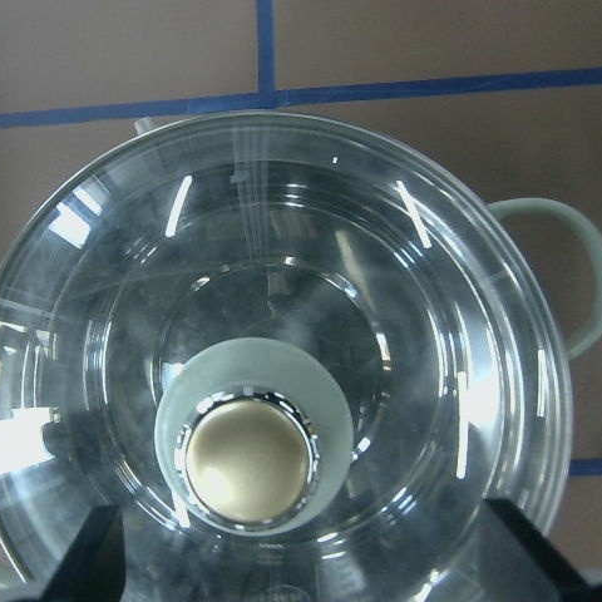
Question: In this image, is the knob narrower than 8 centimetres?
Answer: yes

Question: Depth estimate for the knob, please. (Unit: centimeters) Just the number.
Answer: 17.0

